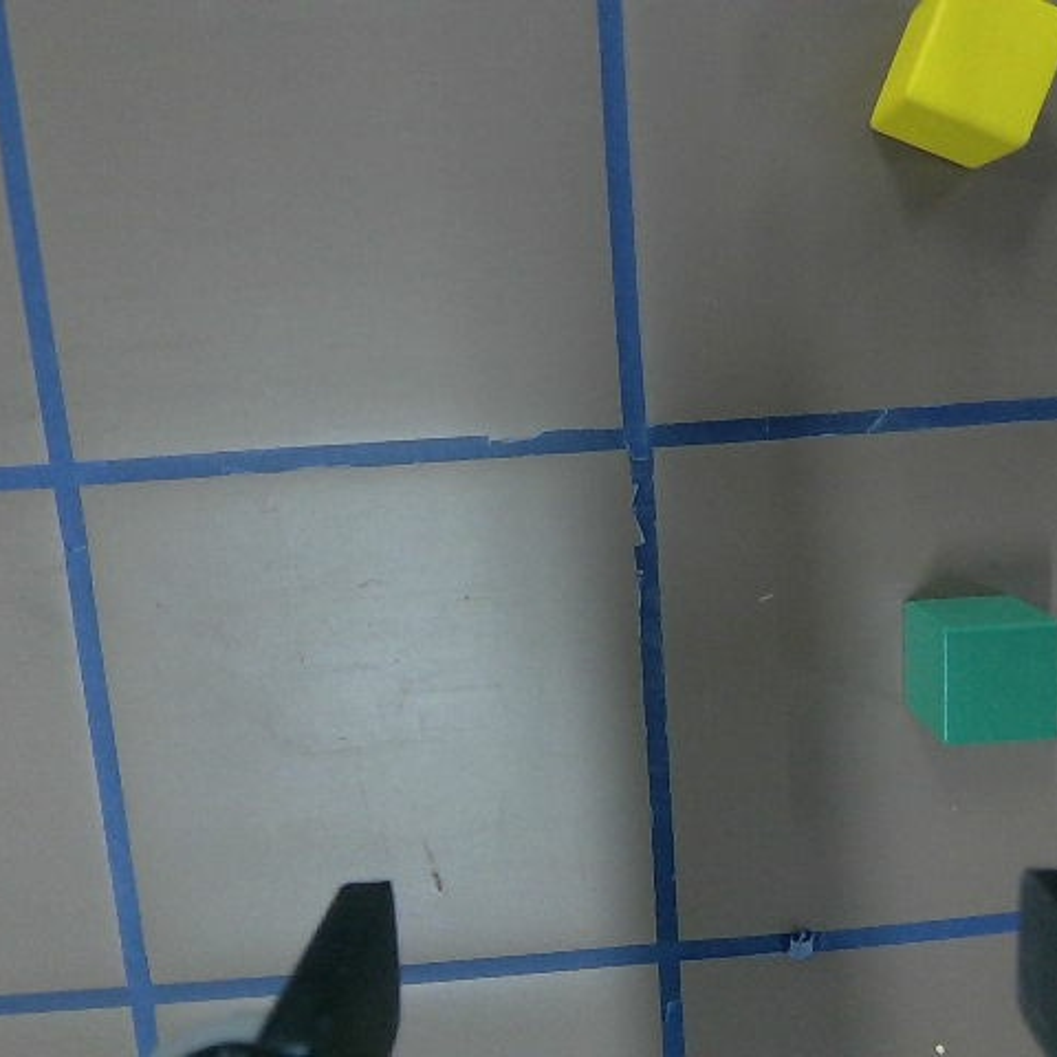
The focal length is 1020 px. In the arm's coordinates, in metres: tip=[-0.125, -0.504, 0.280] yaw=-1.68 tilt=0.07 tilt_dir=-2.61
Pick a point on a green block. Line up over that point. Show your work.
Green block: at (983, 659)
Going straight down, the gripper lands at: (622, 560)
Error right in the picture: about 0.142 m
Error up in the picture: about -0.034 m
Picture right, in the arm's axes = (cos(yaw), sin(yaw)) = (cos(-1.68), sin(-1.68)) = (-0.109, -0.994)
Picture up, in the arm's axes = (-sin(yaw), cos(yaw)) = (0.994, -0.109)
Move = error right * picture right + error up * picture up = 0.142 * (-0.109, -0.994) + (-0.034) * (0.994, -0.109) = (-0.049, -0.137) m
New position = tip + move = (-0.125, -0.504) + (-0.049, -0.137) = (-0.174, -0.641) m
Distance to move = sqrt((-0.049)^2 + (-0.137)^2) = 0.145 m
Lined up before moving (within 0.02 m)? 0.145 >= 0.02, so no
